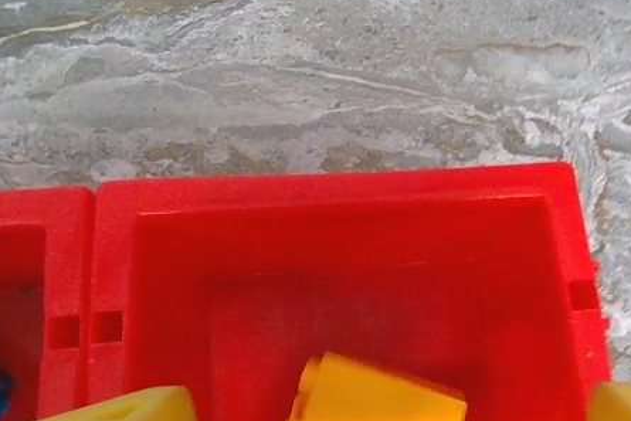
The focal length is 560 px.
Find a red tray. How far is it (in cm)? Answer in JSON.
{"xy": [451, 278], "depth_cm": 20.9}
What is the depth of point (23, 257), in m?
0.151
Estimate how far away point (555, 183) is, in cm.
14.2
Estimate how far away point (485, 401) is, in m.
0.197
